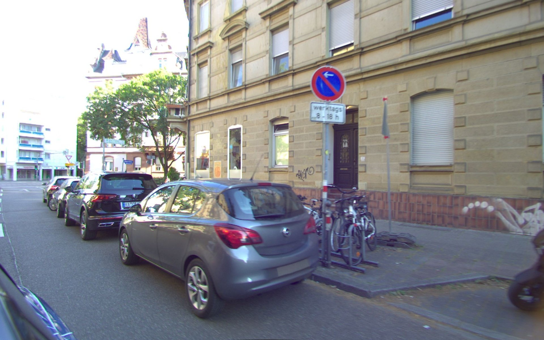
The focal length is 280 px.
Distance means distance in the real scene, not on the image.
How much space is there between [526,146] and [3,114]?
279 feet

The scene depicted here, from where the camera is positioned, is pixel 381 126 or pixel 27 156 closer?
pixel 381 126

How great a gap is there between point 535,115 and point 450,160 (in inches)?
77.6

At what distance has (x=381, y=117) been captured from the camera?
873cm

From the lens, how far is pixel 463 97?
739 centimetres

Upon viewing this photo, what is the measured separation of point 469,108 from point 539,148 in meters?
1.66

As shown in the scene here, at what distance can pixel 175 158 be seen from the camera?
43.8 meters

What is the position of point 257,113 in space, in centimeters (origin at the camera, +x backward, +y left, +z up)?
(-1267, 46, 242)

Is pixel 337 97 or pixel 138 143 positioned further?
pixel 138 143

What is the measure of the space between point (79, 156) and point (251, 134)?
80103mm

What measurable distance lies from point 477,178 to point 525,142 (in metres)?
1.22

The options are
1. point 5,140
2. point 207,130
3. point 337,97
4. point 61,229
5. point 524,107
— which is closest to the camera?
point 337,97

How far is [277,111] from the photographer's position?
38.7 ft

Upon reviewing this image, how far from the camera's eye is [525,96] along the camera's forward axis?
6.56 meters

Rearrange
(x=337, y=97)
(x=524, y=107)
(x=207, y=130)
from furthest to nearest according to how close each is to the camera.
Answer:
(x=207, y=130) > (x=524, y=107) > (x=337, y=97)

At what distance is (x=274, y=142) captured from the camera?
12.3 meters

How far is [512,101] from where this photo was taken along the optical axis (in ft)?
22.0

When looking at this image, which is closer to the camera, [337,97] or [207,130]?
[337,97]

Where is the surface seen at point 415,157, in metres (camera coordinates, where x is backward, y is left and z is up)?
(-8.36, -4.36, 0.34)

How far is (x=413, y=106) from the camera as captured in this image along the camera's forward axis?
332 inches

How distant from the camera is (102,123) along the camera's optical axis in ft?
96.9

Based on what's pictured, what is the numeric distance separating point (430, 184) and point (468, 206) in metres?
1.08

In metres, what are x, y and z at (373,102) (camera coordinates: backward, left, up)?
(-8.84, -3.29, 2.03)
